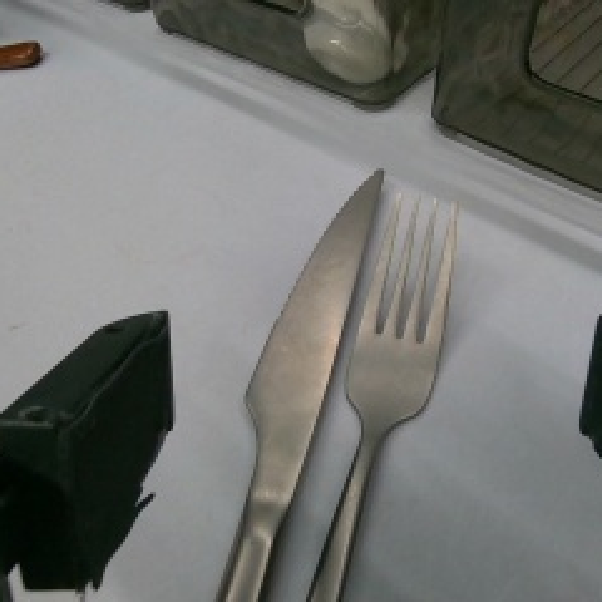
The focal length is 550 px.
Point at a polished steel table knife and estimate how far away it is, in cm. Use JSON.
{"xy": [292, 374], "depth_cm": 14.9}
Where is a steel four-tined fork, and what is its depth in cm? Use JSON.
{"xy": [400, 339], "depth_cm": 15.4}
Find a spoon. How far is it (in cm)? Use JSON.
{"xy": [18, 56], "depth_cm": 27.1}
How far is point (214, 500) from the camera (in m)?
0.13
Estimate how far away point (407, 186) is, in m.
0.20
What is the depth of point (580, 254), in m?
0.17
